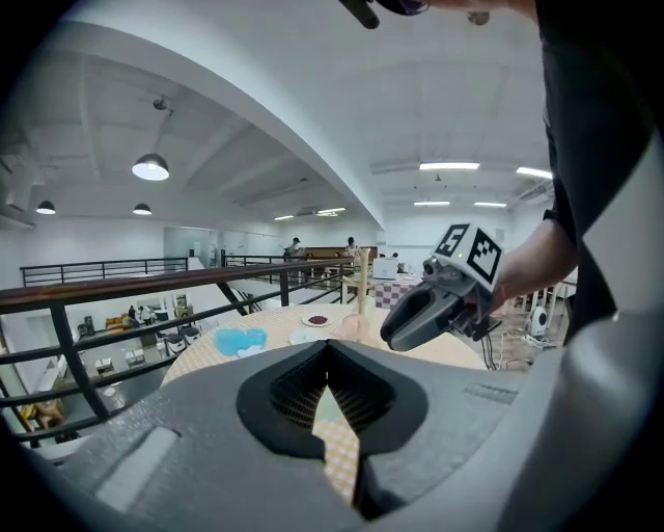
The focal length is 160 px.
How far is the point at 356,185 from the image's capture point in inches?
111.28

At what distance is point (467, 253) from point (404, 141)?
159.64 inches

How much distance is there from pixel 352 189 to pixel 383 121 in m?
1.577

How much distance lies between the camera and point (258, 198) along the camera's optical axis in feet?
19.383

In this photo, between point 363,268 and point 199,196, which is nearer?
point 363,268

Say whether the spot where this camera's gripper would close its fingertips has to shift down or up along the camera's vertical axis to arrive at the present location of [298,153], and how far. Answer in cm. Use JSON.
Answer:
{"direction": "up", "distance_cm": 124.5}

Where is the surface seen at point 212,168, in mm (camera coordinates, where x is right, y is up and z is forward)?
(-3383, 2788, 3578)

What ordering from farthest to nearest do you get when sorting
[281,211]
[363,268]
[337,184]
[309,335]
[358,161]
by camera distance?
[281,211] > [358,161] > [337,184] > [309,335] > [363,268]

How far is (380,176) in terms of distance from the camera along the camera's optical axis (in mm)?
4237

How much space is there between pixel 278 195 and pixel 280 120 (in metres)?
5.192

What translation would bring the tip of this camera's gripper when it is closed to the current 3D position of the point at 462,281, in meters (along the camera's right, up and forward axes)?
(0.159, 0.032, 0.049)

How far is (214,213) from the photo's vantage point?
5261mm

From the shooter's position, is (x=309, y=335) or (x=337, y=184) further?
(x=337, y=184)

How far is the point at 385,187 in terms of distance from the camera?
4978 millimetres

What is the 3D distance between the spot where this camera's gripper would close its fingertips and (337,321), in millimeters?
650

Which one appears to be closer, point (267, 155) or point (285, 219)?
point (267, 155)

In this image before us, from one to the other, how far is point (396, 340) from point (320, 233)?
6.739 metres

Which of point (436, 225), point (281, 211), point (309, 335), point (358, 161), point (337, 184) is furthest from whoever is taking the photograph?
point (281, 211)

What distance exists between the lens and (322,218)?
6.729 meters

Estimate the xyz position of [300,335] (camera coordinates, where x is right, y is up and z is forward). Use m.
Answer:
(-0.106, -0.280, 0.578)

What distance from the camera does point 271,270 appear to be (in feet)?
3.602

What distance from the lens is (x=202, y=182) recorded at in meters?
4.231

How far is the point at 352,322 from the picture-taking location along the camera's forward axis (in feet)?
1.298

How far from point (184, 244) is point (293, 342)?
6.635m

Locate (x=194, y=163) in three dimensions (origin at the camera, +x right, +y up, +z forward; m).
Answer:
(-3.697, 2.787, 3.129)

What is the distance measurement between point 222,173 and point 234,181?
1.933ft

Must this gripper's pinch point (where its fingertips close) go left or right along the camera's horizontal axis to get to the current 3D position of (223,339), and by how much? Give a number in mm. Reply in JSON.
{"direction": "left", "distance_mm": 353}
